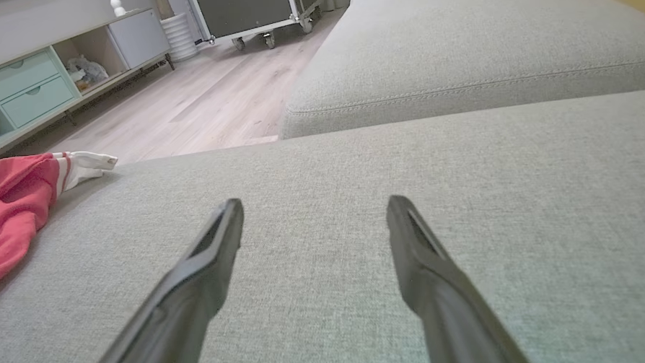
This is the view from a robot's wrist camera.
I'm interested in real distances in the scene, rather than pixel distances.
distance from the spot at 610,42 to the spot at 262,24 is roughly 2.305 m
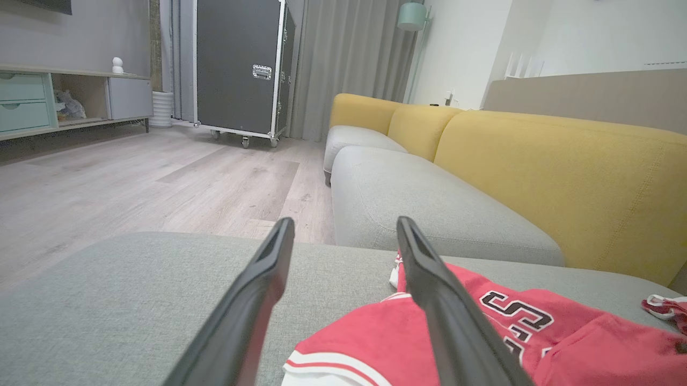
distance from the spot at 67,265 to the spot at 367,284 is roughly 0.338 m
